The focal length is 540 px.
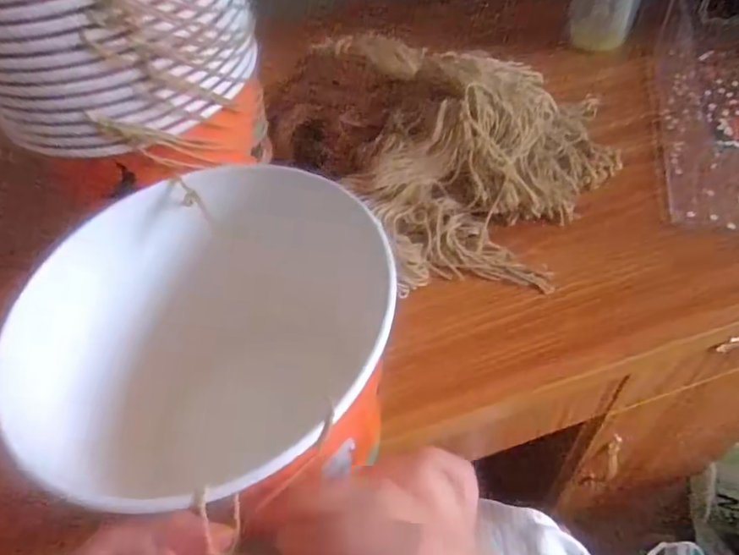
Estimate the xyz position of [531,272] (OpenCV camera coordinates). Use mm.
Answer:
(115, -3, 385)

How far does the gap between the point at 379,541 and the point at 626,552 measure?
74.5 cm

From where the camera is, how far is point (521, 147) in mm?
387

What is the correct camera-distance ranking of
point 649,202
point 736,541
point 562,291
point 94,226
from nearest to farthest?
point 94,226
point 562,291
point 649,202
point 736,541

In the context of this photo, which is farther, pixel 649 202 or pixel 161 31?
pixel 649 202

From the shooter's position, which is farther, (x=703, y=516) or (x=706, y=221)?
(x=703, y=516)

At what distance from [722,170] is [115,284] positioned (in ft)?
1.420

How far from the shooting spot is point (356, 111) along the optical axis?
1.325 feet

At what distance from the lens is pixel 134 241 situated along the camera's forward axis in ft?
0.899

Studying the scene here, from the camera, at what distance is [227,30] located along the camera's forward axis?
0.302 m

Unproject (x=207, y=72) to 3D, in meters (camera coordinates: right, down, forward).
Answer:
(-0.088, -0.112, 0.295)

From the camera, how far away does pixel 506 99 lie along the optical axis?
1.238 feet

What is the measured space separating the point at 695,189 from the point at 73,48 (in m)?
0.417

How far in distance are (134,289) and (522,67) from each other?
0.342 meters

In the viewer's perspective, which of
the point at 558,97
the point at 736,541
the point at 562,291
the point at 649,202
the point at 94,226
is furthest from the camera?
the point at 736,541

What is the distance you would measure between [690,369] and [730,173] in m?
0.170

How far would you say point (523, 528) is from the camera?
413mm

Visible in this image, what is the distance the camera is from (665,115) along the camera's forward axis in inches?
18.34

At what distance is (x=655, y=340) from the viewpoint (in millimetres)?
354

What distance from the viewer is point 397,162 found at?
0.369m

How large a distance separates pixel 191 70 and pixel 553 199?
262 mm

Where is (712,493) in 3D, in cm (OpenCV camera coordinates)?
(53.0, 33.4, 83.6)

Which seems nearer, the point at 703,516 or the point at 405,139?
the point at 405,139
